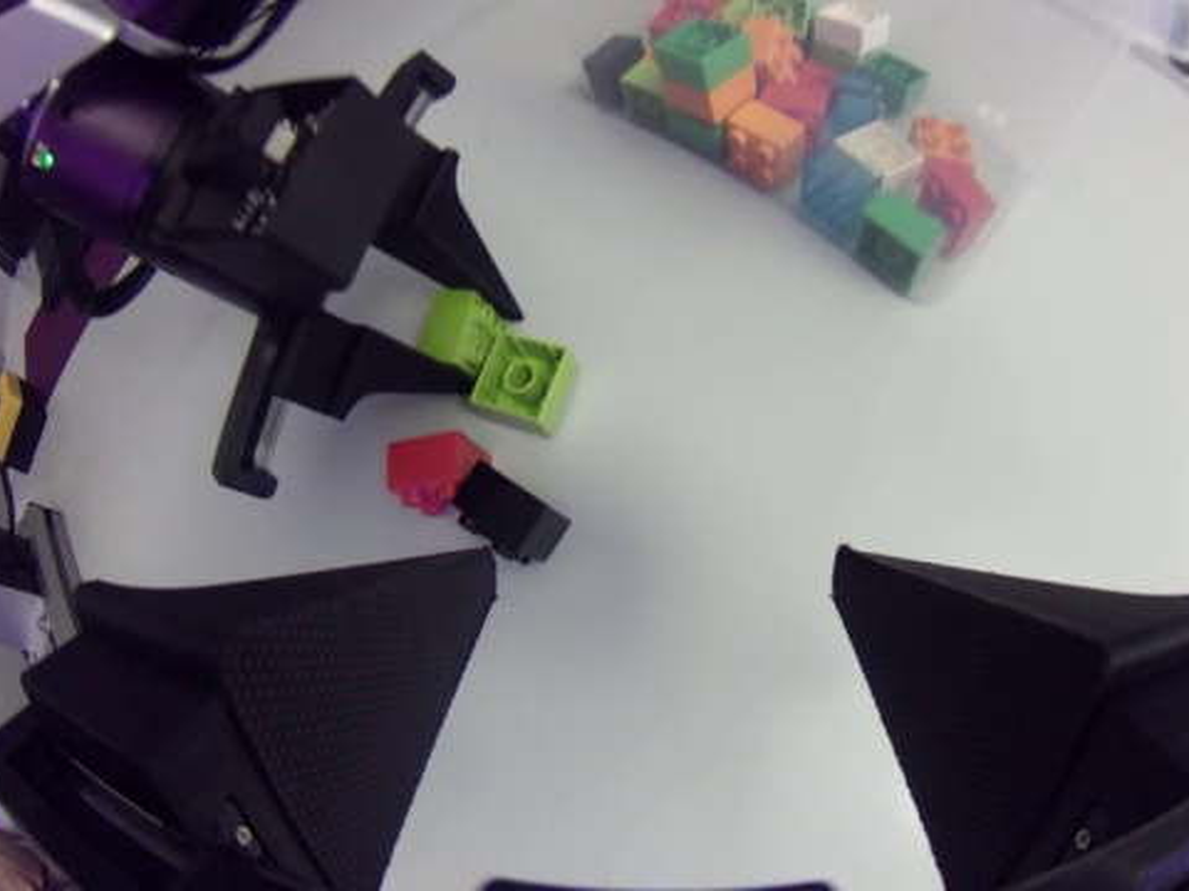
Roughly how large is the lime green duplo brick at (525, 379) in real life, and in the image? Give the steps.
Real size ~ 3.3 cm
Endpoints: (510, 422), (539, 343)
Apparent size = sqrt((539 - 510)**2 + (422 - 343)**2) = 84 px
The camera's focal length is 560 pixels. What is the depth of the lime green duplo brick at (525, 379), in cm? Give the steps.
Depth = focal length * real size / apparent size = 560 * 3.3 / 84 = 22.0 cm
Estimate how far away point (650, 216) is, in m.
0.259
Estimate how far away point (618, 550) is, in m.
0.206
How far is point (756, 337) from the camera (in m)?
0.231
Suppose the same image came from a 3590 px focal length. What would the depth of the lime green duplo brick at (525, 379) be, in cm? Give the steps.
Depth = focal length * real size / apparent size = 3590 * 3.3 / 84 = 141.0 cm
